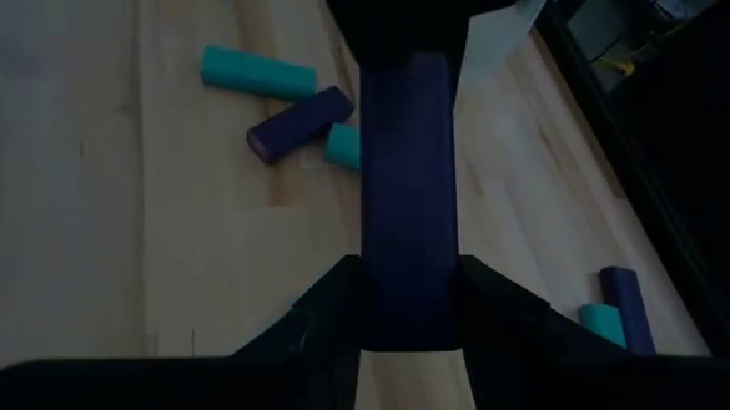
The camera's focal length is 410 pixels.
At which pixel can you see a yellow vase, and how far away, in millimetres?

not in the image

